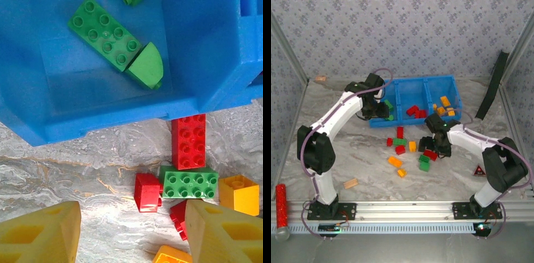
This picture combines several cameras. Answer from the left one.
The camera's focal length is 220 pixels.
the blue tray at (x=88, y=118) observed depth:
17.1 cm
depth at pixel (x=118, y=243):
26.0 cm
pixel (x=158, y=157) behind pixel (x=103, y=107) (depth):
4.1 cm
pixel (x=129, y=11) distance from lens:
21.1 cm
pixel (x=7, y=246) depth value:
5.8 cm
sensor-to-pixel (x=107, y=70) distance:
21.8 cm
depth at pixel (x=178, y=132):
22.8 cm
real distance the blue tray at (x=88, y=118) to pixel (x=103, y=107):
3.9 cm
